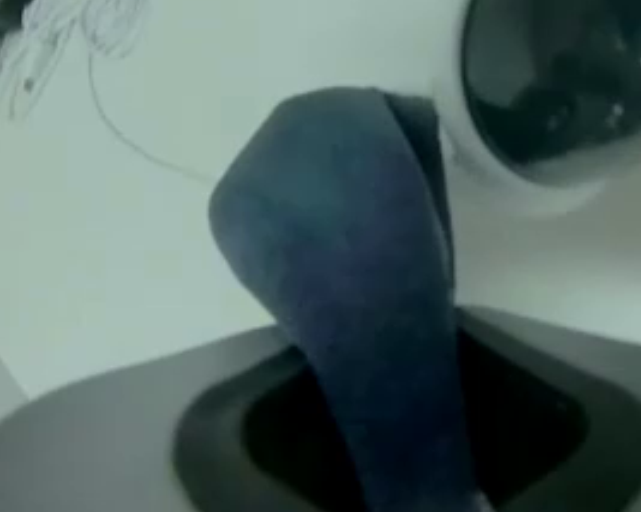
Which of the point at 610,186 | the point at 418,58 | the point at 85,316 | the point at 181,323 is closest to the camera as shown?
the point at 610,186

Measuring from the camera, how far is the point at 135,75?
0.884ft

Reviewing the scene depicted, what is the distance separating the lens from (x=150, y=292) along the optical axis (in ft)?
0.835

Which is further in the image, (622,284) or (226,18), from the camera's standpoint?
(226,18)

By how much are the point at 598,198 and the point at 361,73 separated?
0.143m

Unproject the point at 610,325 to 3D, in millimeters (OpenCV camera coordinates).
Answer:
(128, 41, 140)

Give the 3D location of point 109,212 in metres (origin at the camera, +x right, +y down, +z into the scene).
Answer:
(-0.166, -0.025, 0.276)

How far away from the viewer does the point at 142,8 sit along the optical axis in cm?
27.2

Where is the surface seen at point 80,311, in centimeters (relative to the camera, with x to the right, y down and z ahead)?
(-19.5, 5.5, 29.2)

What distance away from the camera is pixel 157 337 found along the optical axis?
0.827 feet

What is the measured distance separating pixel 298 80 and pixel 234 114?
0.050 metres

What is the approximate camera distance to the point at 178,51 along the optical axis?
248mm

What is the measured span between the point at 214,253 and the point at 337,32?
0.513 feet

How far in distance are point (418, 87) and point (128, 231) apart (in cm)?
22.7

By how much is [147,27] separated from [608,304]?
38.3 cm

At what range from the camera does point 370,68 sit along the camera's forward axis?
0.600 ft

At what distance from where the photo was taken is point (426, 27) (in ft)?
0.548

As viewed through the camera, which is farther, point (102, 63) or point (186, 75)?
point (102, 63)

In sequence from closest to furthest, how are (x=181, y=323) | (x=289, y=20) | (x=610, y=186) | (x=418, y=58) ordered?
(x=610, y=186) < (x=418, y=58) < (x=289, y=20) < (x=181, y=323)

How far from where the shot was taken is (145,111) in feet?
0.857

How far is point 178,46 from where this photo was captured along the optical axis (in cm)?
24.9

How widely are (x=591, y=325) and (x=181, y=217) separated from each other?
9.53 inches

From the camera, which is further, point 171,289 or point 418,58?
point 171,289
